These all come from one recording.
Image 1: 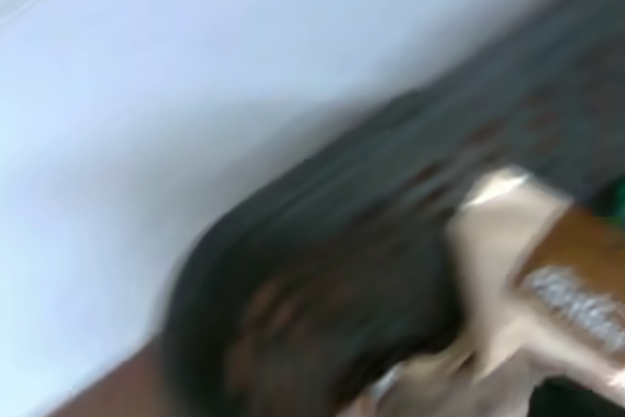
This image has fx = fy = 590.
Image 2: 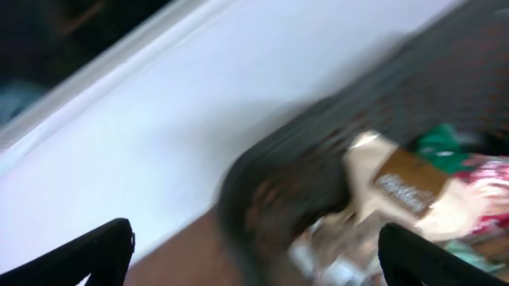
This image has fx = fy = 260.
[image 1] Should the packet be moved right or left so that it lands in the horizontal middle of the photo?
left
